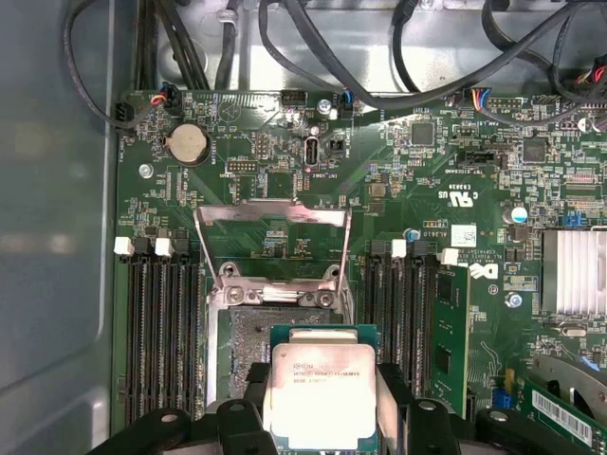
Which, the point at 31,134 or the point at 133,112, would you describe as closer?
the point at 31,134

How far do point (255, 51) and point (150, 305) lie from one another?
153 mm

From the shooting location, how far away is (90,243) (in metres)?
0.184

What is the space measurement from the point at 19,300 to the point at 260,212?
0.109 metres

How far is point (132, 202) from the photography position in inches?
7.91

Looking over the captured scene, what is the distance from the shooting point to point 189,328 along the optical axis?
0.649 ft

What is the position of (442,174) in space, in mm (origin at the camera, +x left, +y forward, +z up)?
(-74, 196, 30)

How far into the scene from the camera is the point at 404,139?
0.197m

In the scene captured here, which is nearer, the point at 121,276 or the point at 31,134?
the point at 31,134

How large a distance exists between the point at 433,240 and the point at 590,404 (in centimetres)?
9.1

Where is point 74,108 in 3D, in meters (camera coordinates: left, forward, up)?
(0.103, 0.169, 0.056)

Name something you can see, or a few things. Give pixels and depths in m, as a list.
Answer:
- cpu cover (269, 209): 0.198 m

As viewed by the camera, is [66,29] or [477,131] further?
[477,131]

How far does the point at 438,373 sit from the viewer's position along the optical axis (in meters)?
0.181

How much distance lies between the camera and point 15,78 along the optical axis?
0.135 m

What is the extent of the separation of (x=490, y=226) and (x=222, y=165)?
0.144 metres

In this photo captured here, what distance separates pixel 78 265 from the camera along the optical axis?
17.5cm

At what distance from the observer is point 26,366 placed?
14.4 cm
